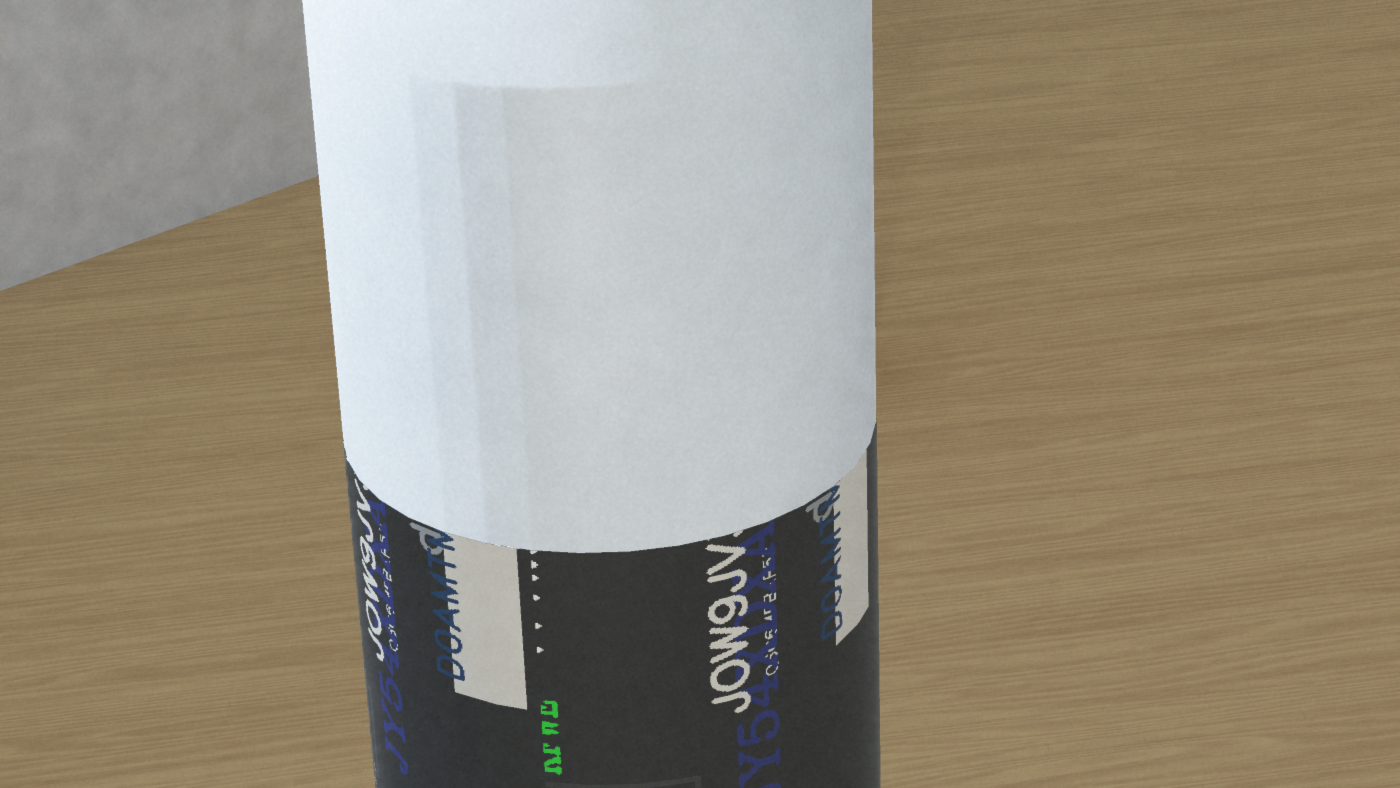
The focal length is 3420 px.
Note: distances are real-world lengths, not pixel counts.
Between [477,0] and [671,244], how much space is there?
46 mm

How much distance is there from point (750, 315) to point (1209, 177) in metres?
3.974

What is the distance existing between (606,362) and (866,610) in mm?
80

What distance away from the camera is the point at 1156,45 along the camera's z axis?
15.846 feet

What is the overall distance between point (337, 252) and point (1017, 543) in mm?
3118

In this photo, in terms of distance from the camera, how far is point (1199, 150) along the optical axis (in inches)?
177.33

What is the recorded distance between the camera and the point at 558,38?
491 millimetres

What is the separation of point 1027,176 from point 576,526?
396.1 centimetres

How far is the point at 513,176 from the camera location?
1.637 ft

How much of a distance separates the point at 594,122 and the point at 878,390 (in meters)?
3.450

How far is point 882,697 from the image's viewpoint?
3365 mm

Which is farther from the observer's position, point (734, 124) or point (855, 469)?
point (855, 469)

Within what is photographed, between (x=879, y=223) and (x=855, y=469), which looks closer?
(x=855, y=469)

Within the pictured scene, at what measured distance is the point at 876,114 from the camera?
15.242 ft

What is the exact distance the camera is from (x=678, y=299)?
0.509 m

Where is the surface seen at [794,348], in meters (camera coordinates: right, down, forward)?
(0.014, -0.007, 0.524)

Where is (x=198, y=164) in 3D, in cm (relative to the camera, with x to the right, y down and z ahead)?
(-64.3, -29.4, 438.8)

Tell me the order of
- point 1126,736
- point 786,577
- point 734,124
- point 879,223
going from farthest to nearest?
point 879,223 > point 1126,736 > point 786,577 > point 734,124

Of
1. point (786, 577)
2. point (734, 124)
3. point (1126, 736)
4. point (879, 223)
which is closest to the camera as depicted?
point (734, 124)

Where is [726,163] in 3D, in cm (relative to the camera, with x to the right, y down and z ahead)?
(0.4, -3.4, 50.3)

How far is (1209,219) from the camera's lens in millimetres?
4315

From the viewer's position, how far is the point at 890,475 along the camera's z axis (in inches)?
148.00
